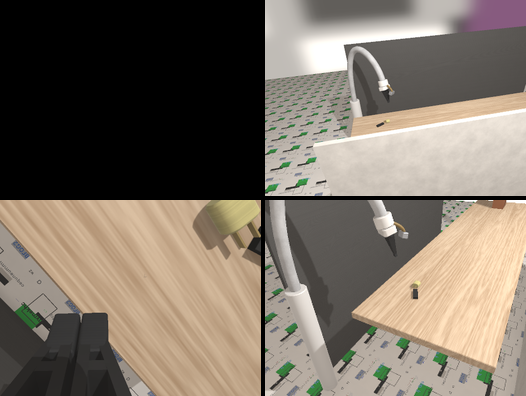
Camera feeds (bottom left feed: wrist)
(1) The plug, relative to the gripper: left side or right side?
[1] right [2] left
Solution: 1
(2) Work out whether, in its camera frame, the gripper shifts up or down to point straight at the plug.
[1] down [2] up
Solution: 2
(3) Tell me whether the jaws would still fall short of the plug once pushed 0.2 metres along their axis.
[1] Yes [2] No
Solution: 2
